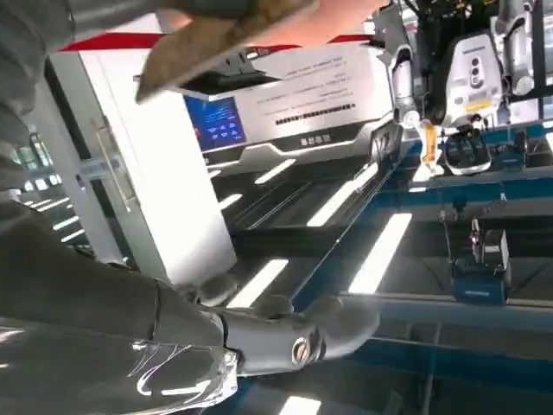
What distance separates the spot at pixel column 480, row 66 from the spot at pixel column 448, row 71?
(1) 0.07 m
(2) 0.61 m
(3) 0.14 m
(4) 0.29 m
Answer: (3)
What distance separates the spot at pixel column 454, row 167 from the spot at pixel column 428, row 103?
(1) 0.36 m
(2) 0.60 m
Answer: (1)
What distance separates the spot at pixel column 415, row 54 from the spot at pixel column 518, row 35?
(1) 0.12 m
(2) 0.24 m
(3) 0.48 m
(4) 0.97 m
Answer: (3)
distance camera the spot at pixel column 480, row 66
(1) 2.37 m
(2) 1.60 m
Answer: (2)
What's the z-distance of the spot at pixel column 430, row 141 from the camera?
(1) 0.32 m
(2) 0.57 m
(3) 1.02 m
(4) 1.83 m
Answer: (4)
